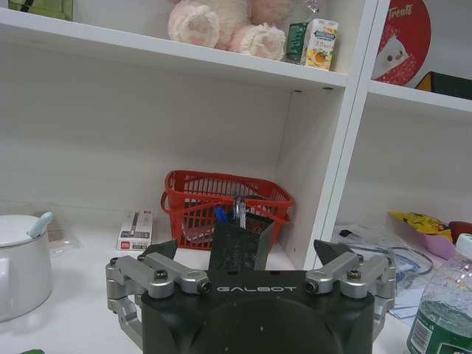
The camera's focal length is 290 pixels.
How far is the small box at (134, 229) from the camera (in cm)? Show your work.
True size ≈ 5.5 cm
Endpoints: (121, 229), (151, 230)
Apparent size = √((151 - 121)² + (230 - 229)²) = 30 px
Distance = focal length × true size / apparent size = 290 × 5.5 / 30 = 53.2 cm
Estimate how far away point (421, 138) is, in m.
0.74
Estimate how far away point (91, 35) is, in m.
0.36
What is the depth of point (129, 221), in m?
0.57
